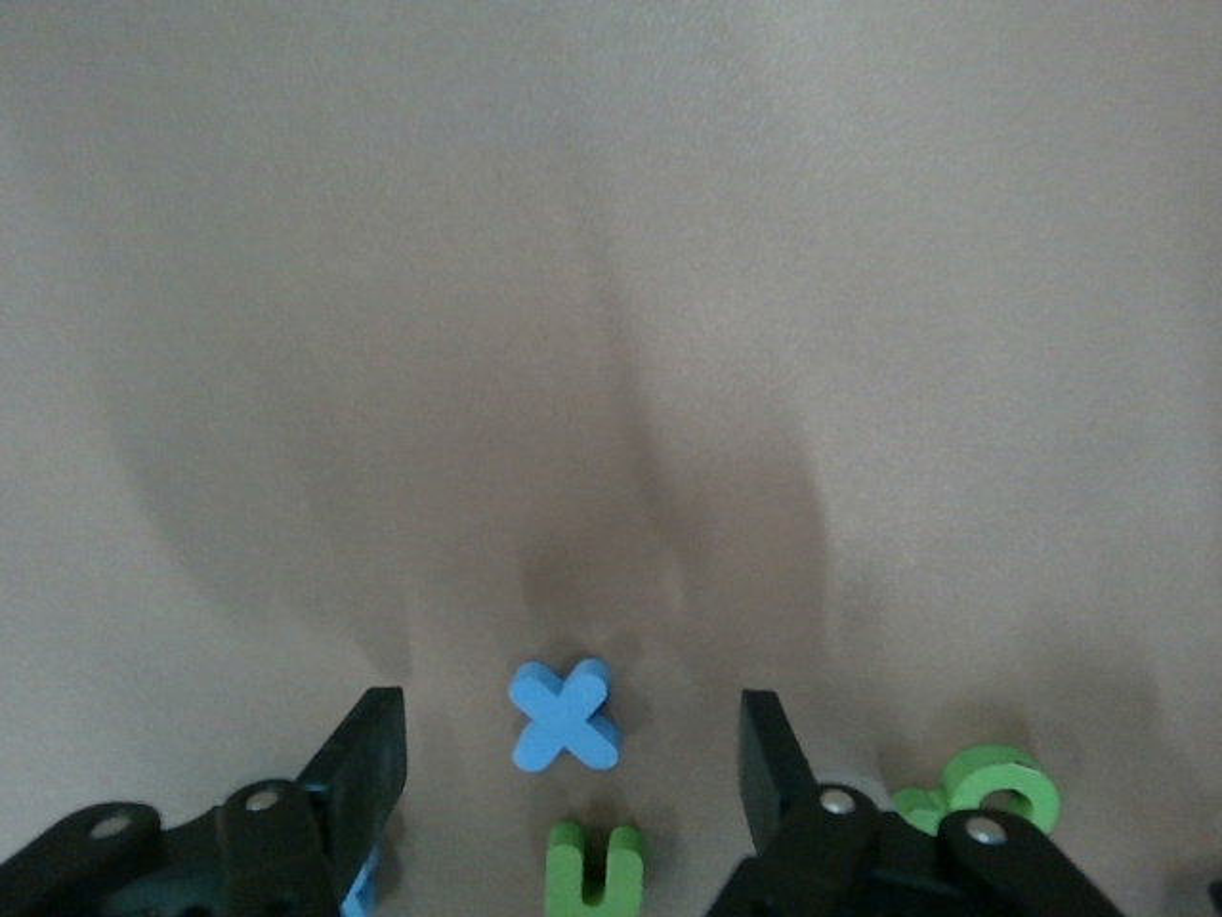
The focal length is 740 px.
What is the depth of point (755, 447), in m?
0.158
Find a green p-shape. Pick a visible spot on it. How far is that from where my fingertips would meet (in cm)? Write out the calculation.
Where the fingertips would meet: pixel (570, 746), depth ≈ 16.4 cm
Green p-shape: pixel (566, 864), depth ≈ 17.4 cm
Ahead = object depth − fingertip depth = 17.4 − 16.4 = 1.0 cm
Right of the fingertips ≈ -0.2 cm
Down from the fingertips ≈ 3.2 cm
Straight-line distance = √(ahead² + right² + down²) = √(1.0² + (-0.2)² + 3.2²) = 3.4 cm
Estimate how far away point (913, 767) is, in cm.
17.2
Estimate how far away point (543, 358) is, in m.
0.157
